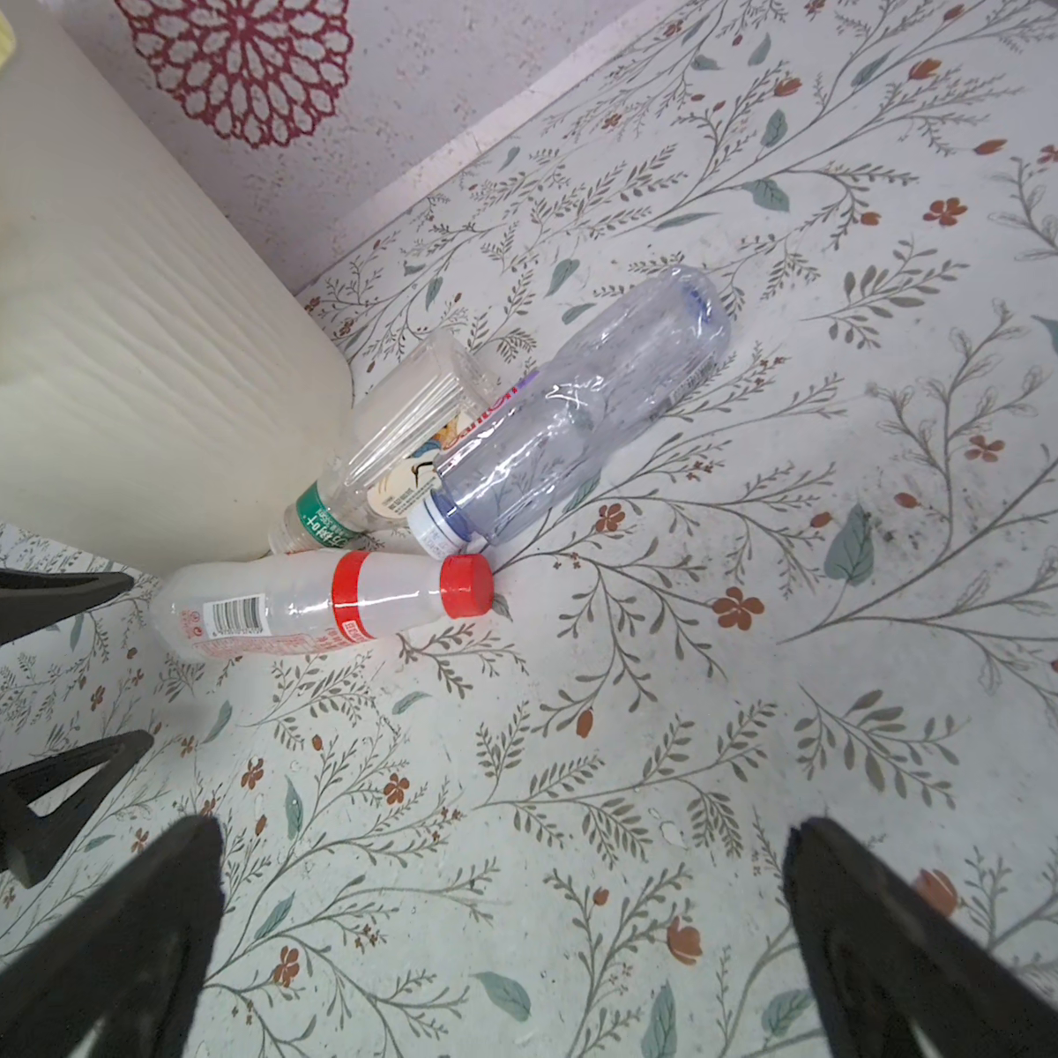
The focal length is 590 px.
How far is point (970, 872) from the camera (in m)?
0.181
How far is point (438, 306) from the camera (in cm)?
45.5
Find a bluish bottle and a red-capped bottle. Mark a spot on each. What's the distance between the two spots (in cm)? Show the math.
Bluish bottle: pixel (584, 413), depth ≈ 28.3 cm
Red-capped bottle: pixel (324, 609), depth ≈ 30.4 cm
Offset across the image ≈ 16.0 cm
Depth offset = 30.4 − 28.3 = 2.1 cm
Straight-line distance = √(offset across the image² + depth offset²) = √(16.0² + 2.1²) = 16.1 cm
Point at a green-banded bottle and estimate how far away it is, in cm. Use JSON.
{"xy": [364, 477], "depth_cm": 32.6}
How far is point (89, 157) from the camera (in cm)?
28.6
